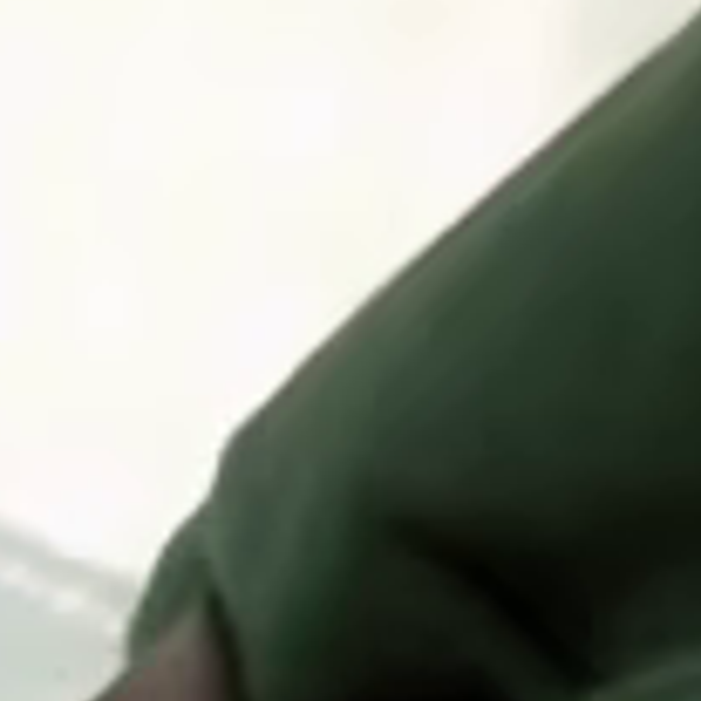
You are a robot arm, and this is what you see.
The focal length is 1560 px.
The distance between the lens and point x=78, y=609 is 61.8 centimeters.
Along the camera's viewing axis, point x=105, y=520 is 60.9 centimeters out.
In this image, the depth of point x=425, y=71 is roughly 50.4 centimeters.
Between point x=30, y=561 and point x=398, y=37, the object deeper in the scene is point x=30, y=561.
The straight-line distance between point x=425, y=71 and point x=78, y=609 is 26.0 centimeters.
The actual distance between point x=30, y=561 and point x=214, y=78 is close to 21.5 centimeters.
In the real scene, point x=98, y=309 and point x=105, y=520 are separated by 8.3 centimeters, point to point.
